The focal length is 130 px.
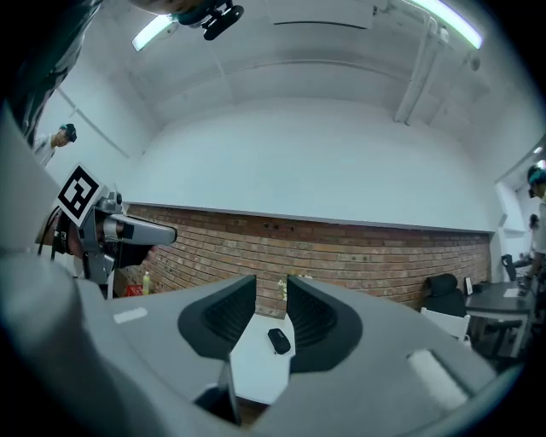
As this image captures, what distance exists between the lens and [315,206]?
2.646ft

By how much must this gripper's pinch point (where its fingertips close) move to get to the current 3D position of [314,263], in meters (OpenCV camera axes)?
(0.286, 0.281, 0.709)

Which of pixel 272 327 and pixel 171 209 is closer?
pixel 272 327

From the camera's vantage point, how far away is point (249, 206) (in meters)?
0.879

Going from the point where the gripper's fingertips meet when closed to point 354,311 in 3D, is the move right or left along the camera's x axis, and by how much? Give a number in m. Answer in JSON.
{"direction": "right", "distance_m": 0.048}

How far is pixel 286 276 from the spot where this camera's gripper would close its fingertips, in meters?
0.803

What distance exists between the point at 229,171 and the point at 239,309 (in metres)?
1.091

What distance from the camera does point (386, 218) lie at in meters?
0.700

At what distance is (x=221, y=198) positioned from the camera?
94.0 cm

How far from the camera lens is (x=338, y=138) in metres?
0.994

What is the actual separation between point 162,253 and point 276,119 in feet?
5.944

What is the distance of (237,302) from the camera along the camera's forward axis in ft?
0.268

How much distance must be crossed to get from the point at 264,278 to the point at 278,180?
0.698 meters

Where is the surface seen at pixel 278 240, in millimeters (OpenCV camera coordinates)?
(40, 190, 911)

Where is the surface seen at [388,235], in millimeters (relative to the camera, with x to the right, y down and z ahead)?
(877, 169, 781)

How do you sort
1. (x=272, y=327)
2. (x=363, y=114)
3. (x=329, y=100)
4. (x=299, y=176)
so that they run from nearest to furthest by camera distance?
1. (x=272, y=327)
2. (x=299, y=176)
3. (x=363, y=114)
4. (x=329, y=100)

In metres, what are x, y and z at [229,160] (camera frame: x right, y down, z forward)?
(-0.383, -0.478, 1.073)

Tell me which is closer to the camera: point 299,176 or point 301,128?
point 299,176

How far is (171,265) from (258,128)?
5.189ft

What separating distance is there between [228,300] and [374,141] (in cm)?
150.1

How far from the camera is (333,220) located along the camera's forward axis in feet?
2.586

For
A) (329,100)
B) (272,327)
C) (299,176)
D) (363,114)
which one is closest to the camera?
(272,327)

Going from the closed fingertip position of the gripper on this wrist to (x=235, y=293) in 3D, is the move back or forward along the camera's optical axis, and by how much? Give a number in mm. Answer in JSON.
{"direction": "back", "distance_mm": 27}

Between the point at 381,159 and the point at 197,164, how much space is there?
1700 mm

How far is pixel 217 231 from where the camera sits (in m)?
1.009

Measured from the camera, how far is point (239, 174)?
99.5 centimetres

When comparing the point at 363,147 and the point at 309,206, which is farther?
the point at 363,147
